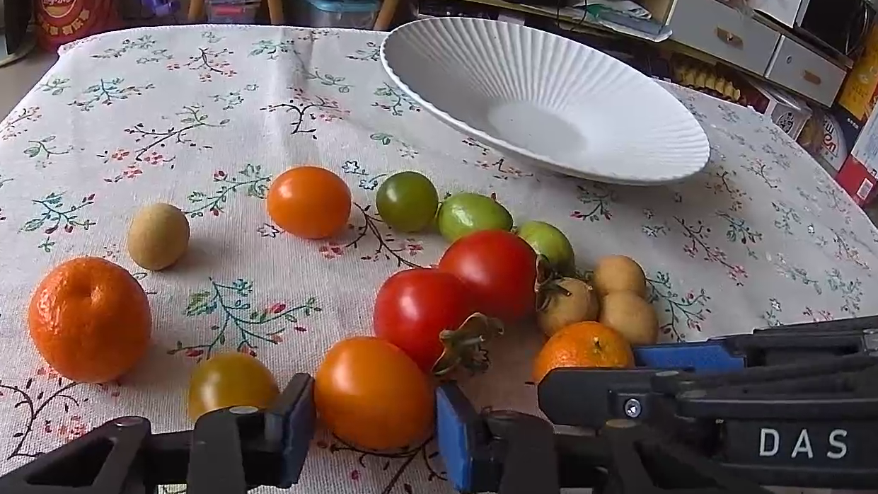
The smooth orange tomato located at (x=308, y=200) is approximately 1.4 inches in width.
Of the green fruit located at (x=465, y=213) and the white ribbed plate, the one with the larger depth is the white ribbed plate.
The distance between the lens and the smooth orange tomato located at (x=308, y=200) is 8.4 inches.
